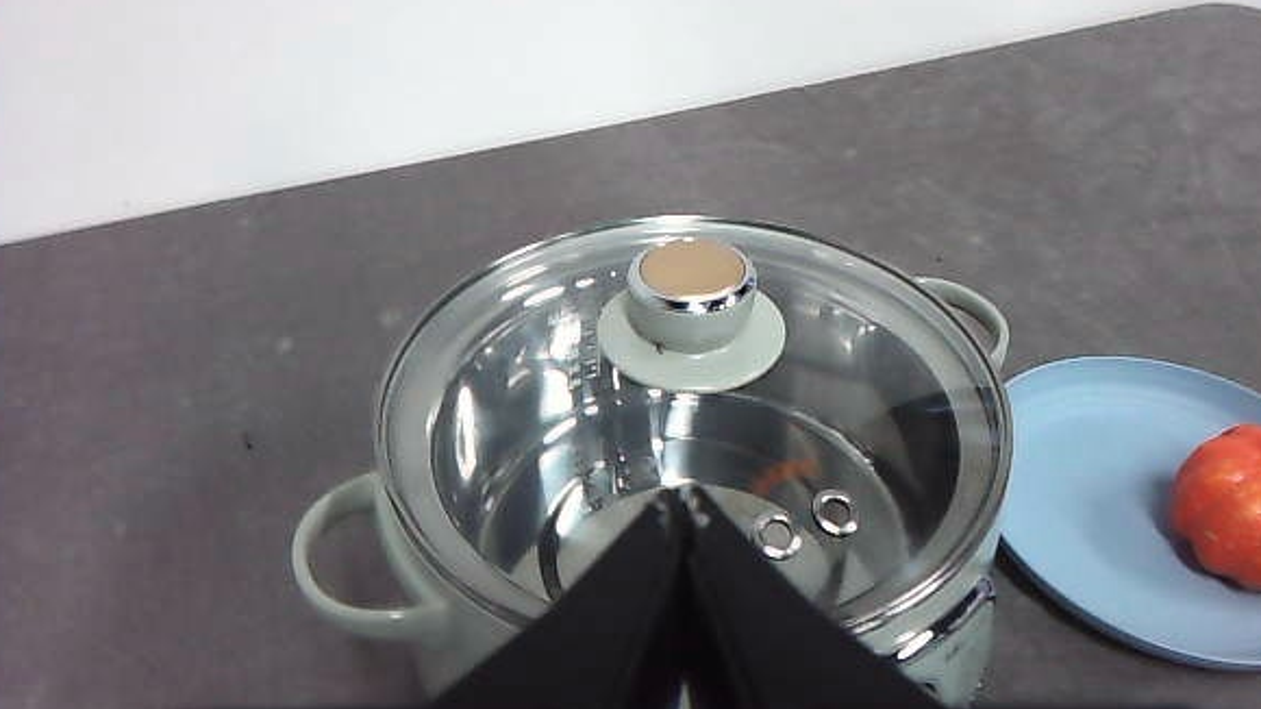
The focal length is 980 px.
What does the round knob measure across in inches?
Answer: 1.7
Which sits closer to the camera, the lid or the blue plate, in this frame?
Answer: lid
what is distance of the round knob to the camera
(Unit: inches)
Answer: 13.2
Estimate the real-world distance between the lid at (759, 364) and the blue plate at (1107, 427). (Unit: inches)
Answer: 11.4
